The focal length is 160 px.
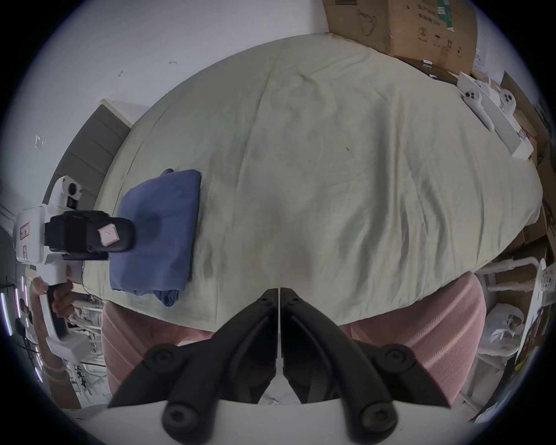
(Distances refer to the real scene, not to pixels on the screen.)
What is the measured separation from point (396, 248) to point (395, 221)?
2.7cm

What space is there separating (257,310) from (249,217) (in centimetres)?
12.2

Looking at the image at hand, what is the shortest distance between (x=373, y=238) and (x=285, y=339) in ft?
0.387

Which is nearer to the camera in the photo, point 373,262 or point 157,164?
point 373,262

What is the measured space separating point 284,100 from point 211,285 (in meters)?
0.312

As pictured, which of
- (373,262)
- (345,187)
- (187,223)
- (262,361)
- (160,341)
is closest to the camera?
(262,361)

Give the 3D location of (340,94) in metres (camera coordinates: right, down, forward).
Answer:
(0.108, -0.220, 0.214)

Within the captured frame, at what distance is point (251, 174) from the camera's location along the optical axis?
0.202m

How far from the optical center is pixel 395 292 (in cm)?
12.0

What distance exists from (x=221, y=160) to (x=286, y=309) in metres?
0.224

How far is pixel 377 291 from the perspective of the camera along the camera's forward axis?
125 millimetres

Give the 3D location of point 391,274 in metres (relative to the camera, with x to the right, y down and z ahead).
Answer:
(0.107, 0.048, 0.125)

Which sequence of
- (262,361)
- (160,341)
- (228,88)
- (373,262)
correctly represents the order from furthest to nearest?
(228,88)
(160,341)
(373,262)
(262,361)

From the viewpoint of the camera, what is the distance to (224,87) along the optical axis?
1.146 feet

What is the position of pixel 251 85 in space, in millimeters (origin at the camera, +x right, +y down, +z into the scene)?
(-65, -332, 304)

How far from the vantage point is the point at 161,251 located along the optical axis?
19.3 centimetres

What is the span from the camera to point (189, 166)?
0.823ft

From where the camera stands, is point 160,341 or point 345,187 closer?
point 345,187

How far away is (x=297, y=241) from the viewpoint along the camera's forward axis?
16.0cm

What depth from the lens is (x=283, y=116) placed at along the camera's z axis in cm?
22.5

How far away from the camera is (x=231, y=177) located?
211 millimetres

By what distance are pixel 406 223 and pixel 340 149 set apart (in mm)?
115

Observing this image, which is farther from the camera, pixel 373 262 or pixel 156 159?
pixel 156 159
